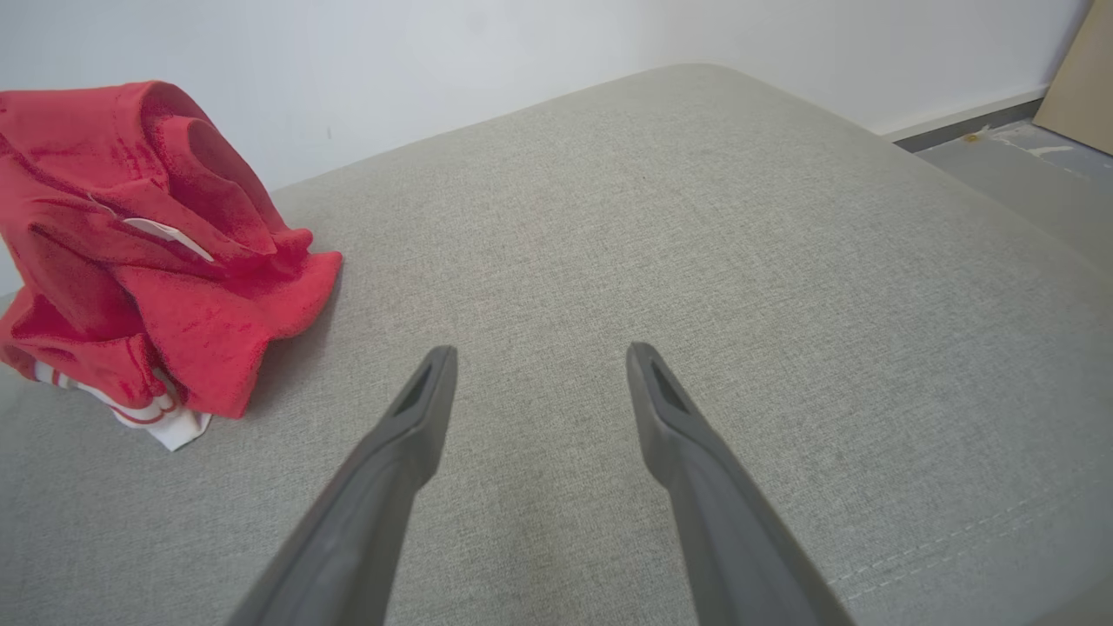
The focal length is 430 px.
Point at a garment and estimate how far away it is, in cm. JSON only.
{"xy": [148, 253], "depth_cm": 19.3}
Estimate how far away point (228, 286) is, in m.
0.221
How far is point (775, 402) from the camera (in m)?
0.184
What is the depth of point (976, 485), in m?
0.160
